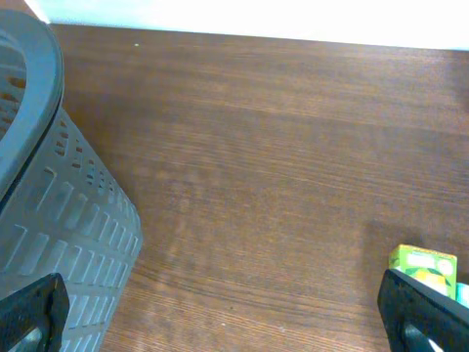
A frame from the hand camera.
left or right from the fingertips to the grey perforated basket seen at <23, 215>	left
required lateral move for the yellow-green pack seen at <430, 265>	right
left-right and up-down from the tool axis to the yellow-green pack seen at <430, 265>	208 millimeters to the right; 148 millimeters down
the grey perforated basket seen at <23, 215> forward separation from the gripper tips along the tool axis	76 millimeters
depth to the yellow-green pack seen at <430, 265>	318 millimeters
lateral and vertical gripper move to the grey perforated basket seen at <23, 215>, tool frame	111 millimeters to the left; 24 millimeters down
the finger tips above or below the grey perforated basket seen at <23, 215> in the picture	below
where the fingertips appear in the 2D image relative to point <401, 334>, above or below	above
